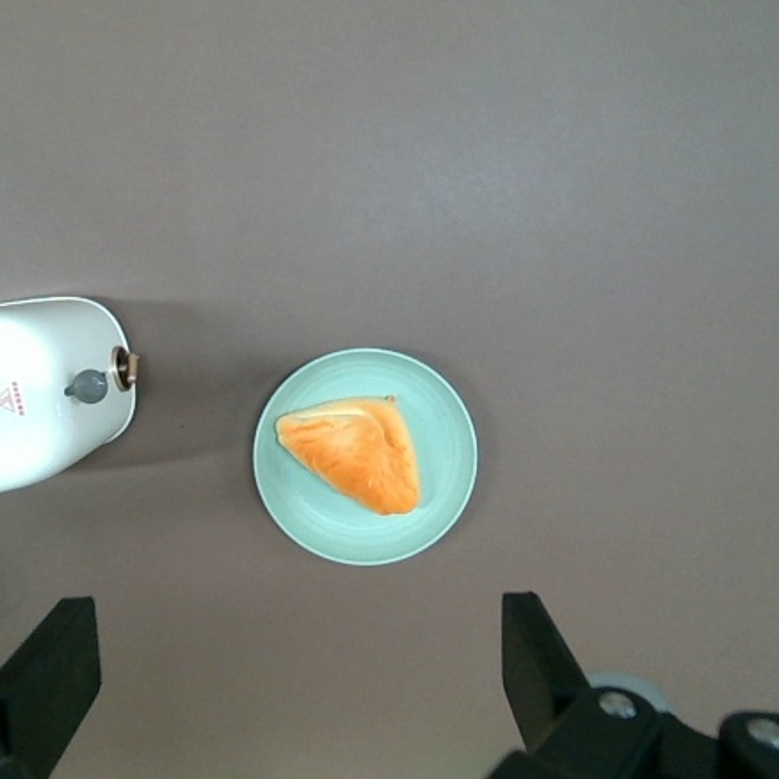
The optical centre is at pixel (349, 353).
camera frame is x right, y down, z forward. where is the toaster, in cm? -> -20.8, 3.0, 46.9
